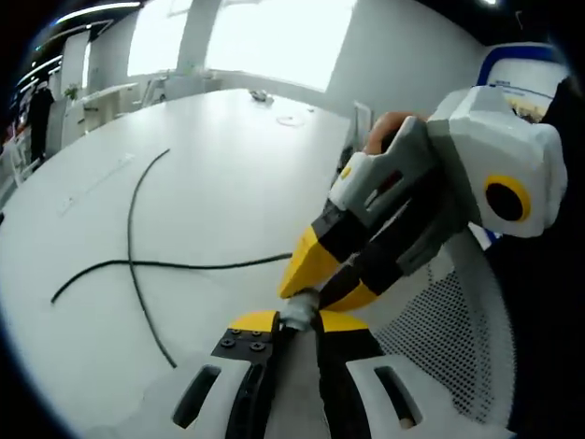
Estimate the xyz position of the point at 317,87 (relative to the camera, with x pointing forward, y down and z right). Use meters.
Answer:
(1.895, -1.514, 0.275)

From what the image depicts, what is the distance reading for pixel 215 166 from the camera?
49.0 cm

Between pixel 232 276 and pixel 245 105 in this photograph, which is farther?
pixel 245 105

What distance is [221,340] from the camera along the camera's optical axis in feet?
0.224

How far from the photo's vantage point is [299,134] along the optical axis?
83.3cm

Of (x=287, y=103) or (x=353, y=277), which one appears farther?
(x=287, y=103)

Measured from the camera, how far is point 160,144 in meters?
0.524

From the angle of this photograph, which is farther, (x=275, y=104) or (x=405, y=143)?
(x=275, y=104)

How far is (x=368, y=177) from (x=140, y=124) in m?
0.999

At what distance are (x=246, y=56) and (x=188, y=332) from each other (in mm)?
2730

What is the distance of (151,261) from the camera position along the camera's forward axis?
255 mm

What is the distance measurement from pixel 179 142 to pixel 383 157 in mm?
672

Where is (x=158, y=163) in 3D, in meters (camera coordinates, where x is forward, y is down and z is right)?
(0.445, -0.156, -0.374)

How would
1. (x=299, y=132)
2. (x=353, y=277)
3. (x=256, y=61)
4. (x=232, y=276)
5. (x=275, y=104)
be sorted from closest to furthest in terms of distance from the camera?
(x=353, y=277), (x=232, y=276), (x=299, y=132), (x=275, y=104), (x=256, y=61)

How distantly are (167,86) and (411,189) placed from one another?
5.193ft

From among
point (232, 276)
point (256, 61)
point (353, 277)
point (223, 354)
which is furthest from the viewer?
point (256, 61)

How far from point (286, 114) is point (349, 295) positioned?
3.951 ft

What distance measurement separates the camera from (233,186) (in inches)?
17.58

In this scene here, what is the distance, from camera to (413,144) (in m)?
0.083

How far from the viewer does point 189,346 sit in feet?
0.620

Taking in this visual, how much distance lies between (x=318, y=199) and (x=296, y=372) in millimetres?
386

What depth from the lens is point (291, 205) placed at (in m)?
0.445

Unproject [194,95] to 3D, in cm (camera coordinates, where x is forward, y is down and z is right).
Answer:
(117.5, -95.5, -75.6)
